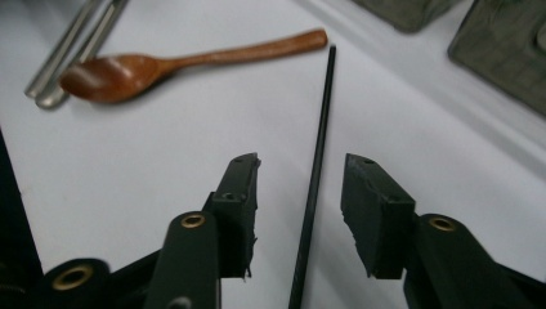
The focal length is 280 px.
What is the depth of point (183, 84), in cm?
19.7
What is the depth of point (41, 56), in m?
0.231
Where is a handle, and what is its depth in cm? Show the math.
Pixel: (301, 43)
Endpoints: (162, 70), (325, 37)
Size in pixels = √((325 - 162)² + (70 - 37)²) = 166 px
Actual size ≈ 11.3 cm
Distance = focal length · actual size / size in pixels = 280 · 11.3 / 166 = 19.1 cm
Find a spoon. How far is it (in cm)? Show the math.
Pixel: (107, 80)
Endpoints: (62, 87), (322, 47)
Size in pixels = √((322 - 62)² + (87 - 47)²) = 263 px
Actual size ≈ 17.7 cm
Distance = focal length · actual size / size in pixels = 280 · 17.7 / 263 = 18.8 cm
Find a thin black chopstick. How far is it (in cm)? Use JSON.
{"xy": [296, 294], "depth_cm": 12.7}
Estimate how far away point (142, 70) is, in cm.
19.0
